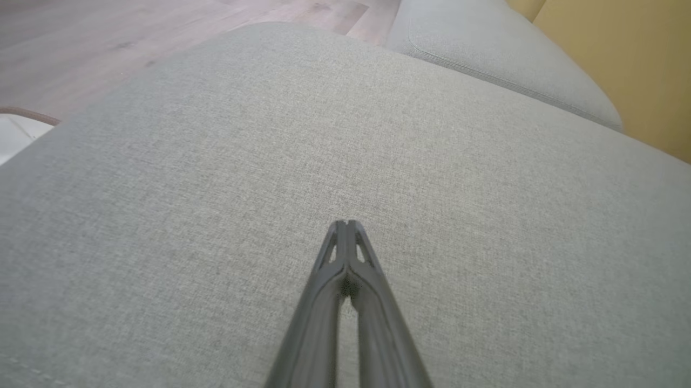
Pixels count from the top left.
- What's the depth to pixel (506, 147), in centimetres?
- 23.9 cm
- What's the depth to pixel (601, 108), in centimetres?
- 54.0 cm
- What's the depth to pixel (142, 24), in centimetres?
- 103.0 cm
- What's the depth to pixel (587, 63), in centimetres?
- 77.7 cm
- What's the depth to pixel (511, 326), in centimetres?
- 14.2 cm
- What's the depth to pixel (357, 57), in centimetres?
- 31.7 cm
